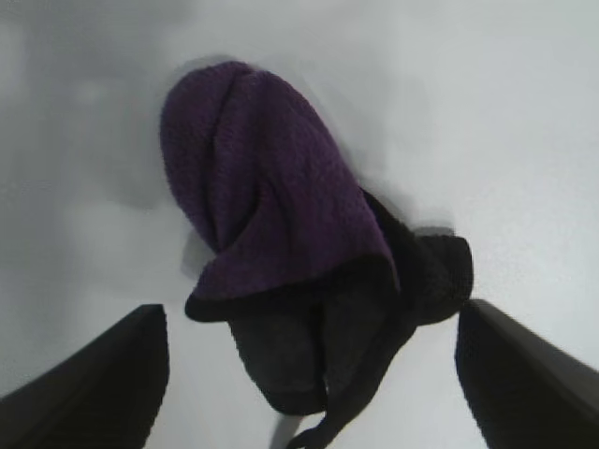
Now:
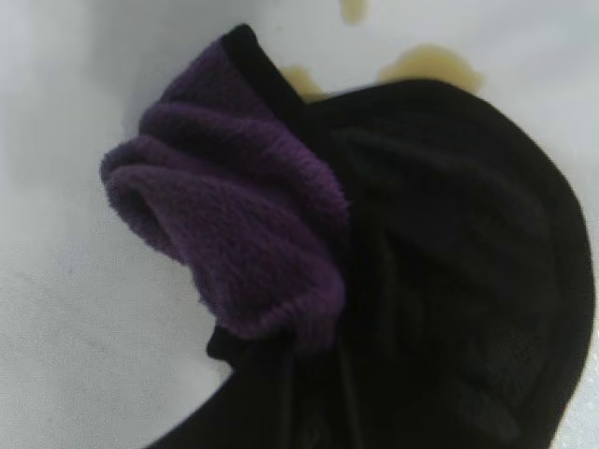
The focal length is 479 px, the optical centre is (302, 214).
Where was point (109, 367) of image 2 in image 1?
out of view
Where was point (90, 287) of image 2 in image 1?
out of view
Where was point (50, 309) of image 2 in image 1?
out of view
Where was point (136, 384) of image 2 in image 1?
out of view
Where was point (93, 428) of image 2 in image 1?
out of view
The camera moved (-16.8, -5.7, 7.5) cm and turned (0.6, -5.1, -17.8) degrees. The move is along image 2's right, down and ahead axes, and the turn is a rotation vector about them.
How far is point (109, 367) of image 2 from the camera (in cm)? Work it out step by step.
In image 1: out of view, so can't triangulate
Depth by eye ~ 15.1 cm
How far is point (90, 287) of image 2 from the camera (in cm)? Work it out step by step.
In image 1: out of view, so can't triangulate
Depth by eye ~ 15.2 cm
